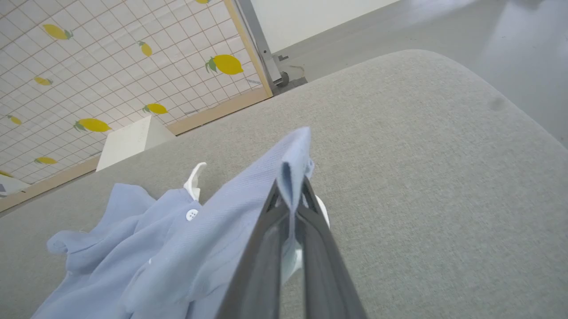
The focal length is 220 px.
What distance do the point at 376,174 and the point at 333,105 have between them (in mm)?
123

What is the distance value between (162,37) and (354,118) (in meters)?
0.68

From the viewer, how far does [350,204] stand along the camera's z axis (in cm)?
22.7

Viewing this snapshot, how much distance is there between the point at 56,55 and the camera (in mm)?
628

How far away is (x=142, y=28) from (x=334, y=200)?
75.5 centimetres

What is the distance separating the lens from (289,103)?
13.54 inches

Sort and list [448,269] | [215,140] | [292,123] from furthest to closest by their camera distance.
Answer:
[215,140] > [292,123] > [448,269]

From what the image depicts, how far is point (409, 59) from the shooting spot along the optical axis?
1.098 feet

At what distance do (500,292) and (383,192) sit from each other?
0.12 meters

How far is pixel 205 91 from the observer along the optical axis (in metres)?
0.84

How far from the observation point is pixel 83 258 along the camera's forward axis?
0.761ft

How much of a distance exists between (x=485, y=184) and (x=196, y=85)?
85.7cm

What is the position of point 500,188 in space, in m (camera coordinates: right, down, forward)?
(0.209, 0.029, 0.205)

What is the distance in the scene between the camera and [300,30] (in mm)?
911

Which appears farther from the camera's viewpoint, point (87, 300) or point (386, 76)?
point (386, 76)

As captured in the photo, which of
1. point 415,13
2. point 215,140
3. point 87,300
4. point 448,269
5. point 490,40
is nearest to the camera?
point 448,269

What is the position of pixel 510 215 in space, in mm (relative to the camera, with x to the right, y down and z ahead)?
(206, 52, 191)

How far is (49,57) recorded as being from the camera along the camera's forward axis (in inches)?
24.60

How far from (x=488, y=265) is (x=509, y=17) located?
1086mm

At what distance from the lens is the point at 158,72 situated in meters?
0.74

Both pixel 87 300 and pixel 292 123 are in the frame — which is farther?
pixel 292 123

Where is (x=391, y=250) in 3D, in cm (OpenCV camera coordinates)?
(9.7, 8.4, 19.7)

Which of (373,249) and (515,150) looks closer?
(373,249)
